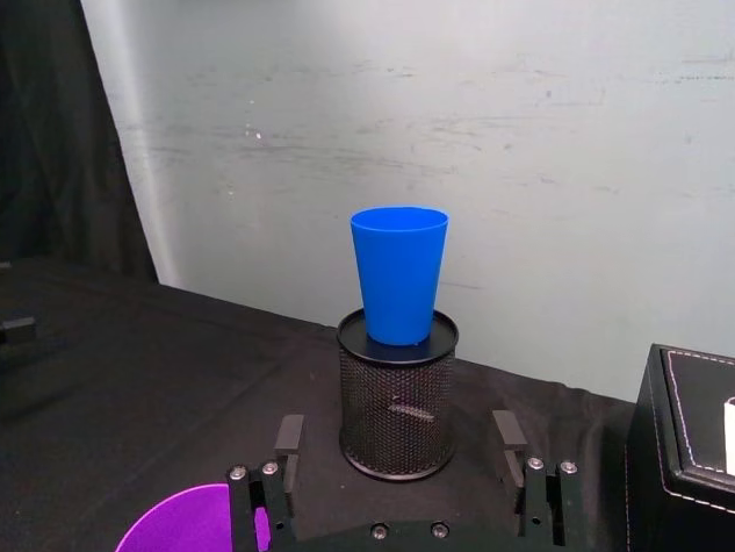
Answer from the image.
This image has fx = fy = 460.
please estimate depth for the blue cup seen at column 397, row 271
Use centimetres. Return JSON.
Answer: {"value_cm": 27.4}
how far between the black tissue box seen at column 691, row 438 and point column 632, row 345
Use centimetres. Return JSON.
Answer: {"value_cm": 52.0}
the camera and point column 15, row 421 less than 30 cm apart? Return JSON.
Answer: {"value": false}
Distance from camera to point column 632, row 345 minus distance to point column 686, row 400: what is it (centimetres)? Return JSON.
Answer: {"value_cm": 43.4}
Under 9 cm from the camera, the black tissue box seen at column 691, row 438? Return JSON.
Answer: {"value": false}
